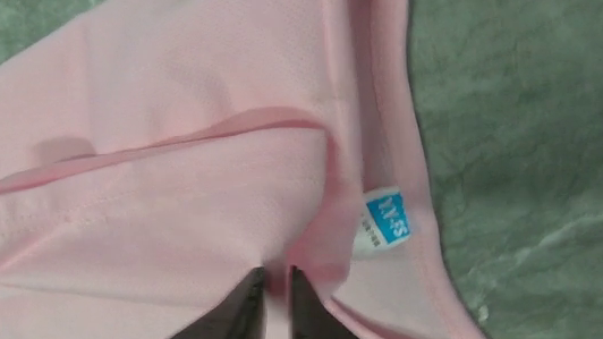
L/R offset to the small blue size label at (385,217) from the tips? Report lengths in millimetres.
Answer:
42 millimetres to the right
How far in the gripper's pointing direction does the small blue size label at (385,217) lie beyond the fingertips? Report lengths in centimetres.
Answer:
3.4 centimetres
